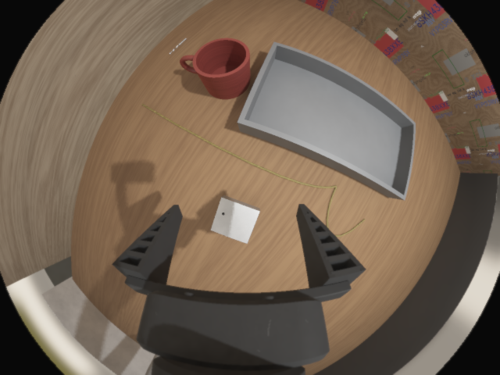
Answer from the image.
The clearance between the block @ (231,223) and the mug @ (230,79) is 16 cm.
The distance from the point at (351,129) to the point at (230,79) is 22 cm.
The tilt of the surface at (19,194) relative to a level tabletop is 90°.
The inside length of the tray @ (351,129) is 31 cm.
